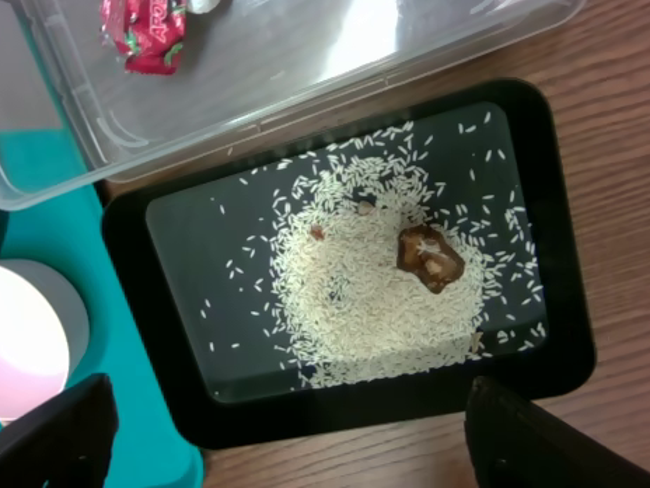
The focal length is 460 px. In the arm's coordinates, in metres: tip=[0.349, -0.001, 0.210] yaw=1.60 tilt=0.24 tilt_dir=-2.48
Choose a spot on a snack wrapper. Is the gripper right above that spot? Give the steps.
Snack wrapper: at (142, 23)
Going straight down, the gripper lands at: (336, 211)
Offset right in the image: about -0.104 m
Offset up in the image: about 0.109 m
Image right, in the arm's axes = (cos(yaw), sin(yaw)) = (cos(1.60), sin(1.60)) = (-0.029, 1.000)
Image up, in the arm's axes = (-sin(yaw), cos(yaw)) = (-1.000, -0.029)
Move = offset right * image right + offset up * image up = -0.104 * (-0.029, 1.000) + 0.109 * (-1.000, -0.029) = (-0.106, -0.107) m
Goal = tip + move = (0.349, -0.001) + (-0.106, -0.107) = (0.243, -0.108) m
Length of the move = sqrt((-0.106)^2 + (-0.107)^2) = 0.151 m
Lined up (within 0.02 m)? 0.151 >= 0.02, so no
